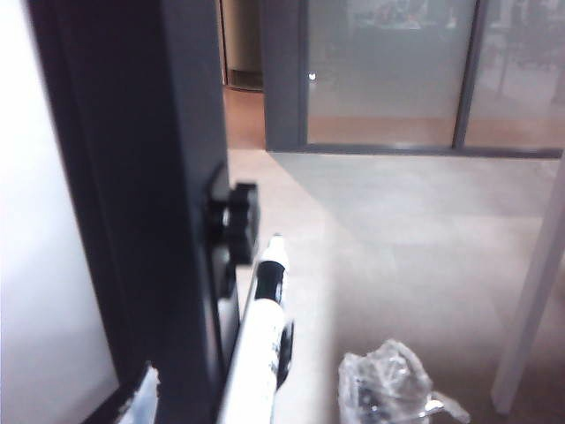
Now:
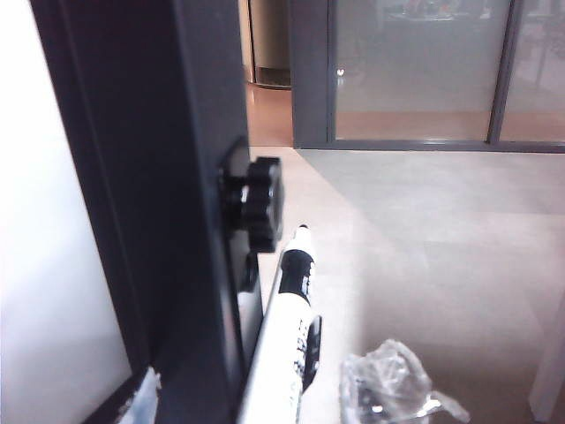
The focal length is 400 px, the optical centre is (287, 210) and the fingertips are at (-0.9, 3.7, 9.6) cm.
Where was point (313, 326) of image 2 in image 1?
[286, 331]
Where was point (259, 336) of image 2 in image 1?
[236, 340]
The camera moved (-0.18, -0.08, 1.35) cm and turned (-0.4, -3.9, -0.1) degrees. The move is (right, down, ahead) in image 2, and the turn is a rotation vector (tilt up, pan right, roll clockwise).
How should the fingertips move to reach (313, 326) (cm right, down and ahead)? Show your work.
Match in image 1: (286, 331)
Lens distortion: small
With the camera's turn undone = (286, 331) rotated by (0.4, 3.9, 0.1) degrees = (313, 328)
Disparity in y = 328 - 326 = 2 px, too small to triangulate
Estimated depth ~ 12.3 cm
Right of the camera = (x - centre x) * depth / focal length = (313 - 287) * 12.3 / 400 = 0.8 cm
Down from the camera = (y - centre y) * depth / focal length = (326 - 210) * 12.3 / 400 = 3.6 cm
Offset = (right, down, depth) - fingertips = (0.8, 3.6, 12.3) - (-0.9, 3.7, 9.6) = (1.7, -0.1, 2.7) cm
Between the fingers? no
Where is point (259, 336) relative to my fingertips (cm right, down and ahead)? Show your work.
Match in image 1: (236, 340)
Lens distortion: small
With the camera's turn undone = (236, 340) rotated by (0.4, 3.9, 0.1) degrees = (263, 336)
Disparity in x = 263 - 259 = 4 px, too small to triangulate
Estimated depth ~ 11.7 cm
Right of the camera = (x - centre x) * depth / focal length = (259 - 287) * 11.7 / 400 = -0.8 cm
Down from the camera = (y - centre y) * depth / focal length = (336 - 210) * 11.7 / 400 = 3.7 cm
Offset = (right, down, depth) - fingertips = (-0.8, 3.7, 11.7) - (-0.9, 3.7, 9.6) = (0.1, 0.0, 2.1) cm
Between the fingers? no
